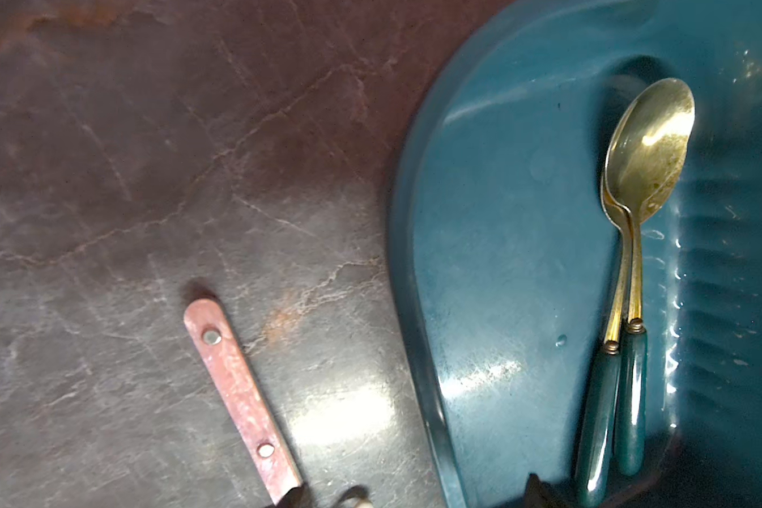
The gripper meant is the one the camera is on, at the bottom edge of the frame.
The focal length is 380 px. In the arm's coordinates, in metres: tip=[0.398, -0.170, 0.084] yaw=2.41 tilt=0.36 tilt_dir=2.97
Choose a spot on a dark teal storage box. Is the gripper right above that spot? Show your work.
Dark teal storage box: pixel (498, 245)
Going straight down, the gripper lands at: (368, 370)
Error right in the picture ≈ 0.057 m
Error up in the picture ≈ 0.046 m
Picture right, in the arm's axes = (cos(yaw), sin(yaw)) = (cos(2.41), sin(2.41)) = (-0.744, 0.668)
Picture up, in the arm's axes = (-sin(yaw), cos(yaw)) = (-0.668, -0.744)
Move = error right × picture right + error up × picture up = 0.057 × (-0.744, 0.668) + 0.046 × (-0.668, -0.744) = (-0.073, 0.004) m
Goal = tip + move = (0.398, -0.170) + (-0.073, 0.004) = (0.325, -0.166) m
Distance to move = √((-0.073)² + 0.004²) = 0.073 m
Lined up (within 0.02 m)? 0.073 ≥ 0.02, so no
